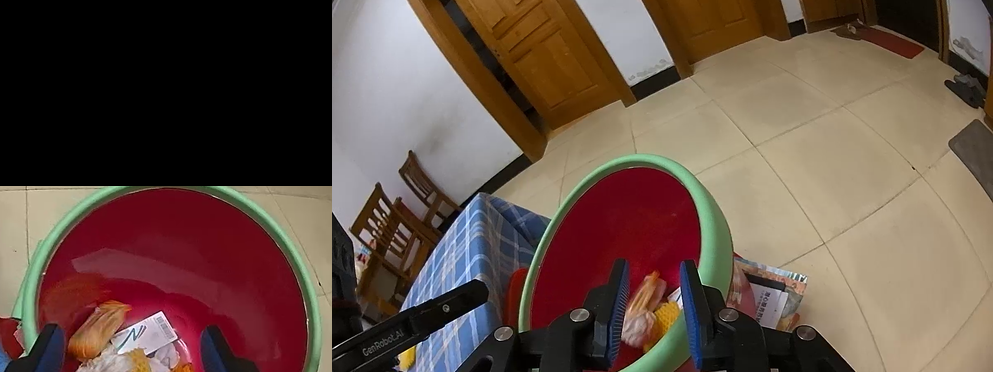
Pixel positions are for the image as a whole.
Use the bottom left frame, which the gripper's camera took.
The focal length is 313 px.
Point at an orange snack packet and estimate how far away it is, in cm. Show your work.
Location: (97, 329)
Endpoints: (86, 319), (110, 340)
Size in pixels = sqrt((110 - 86)^2 + (340 - 319)^2) = 32 px
Actual size: about 4.1 cm
Distance from the camera = focal length * actual size / size in pixels = 313 * 4.1 / 32 = 40.1 cm
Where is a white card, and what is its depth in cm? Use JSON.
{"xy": [148, 333], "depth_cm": 43.4}
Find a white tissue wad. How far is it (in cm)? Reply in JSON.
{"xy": [109, 366], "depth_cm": 34.2}
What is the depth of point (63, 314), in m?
0.331
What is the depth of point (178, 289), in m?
0.418
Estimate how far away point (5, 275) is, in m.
0.754
